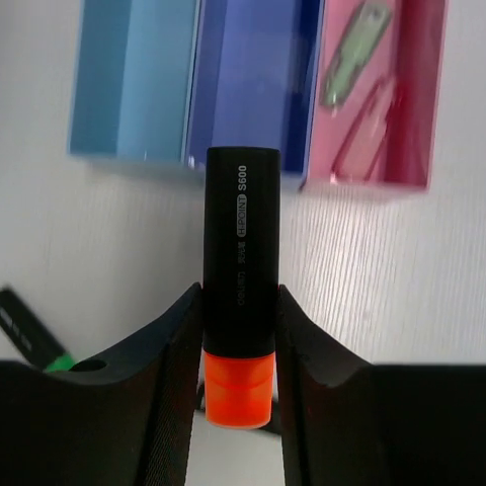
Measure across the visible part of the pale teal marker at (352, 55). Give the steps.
Physical size ~ 2.6 cm
Opposite edges: (337, 47), (368, 63)
Apparent size = sqrt((368 - 337)**2 + (63 - 47)**2) = 35 px
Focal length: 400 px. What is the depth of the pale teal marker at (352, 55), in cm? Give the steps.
Depth = focal length * physical size / apparent size = 400 * 2.6 / 35 = 29.7 cm
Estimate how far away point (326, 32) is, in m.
0.306
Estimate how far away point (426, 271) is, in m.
0.307
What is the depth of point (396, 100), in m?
0.300
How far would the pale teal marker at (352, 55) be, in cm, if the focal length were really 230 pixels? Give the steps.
Depth = focal length * physical size / apparent size = 230 * 2.6 / 35 = 17.1 cm
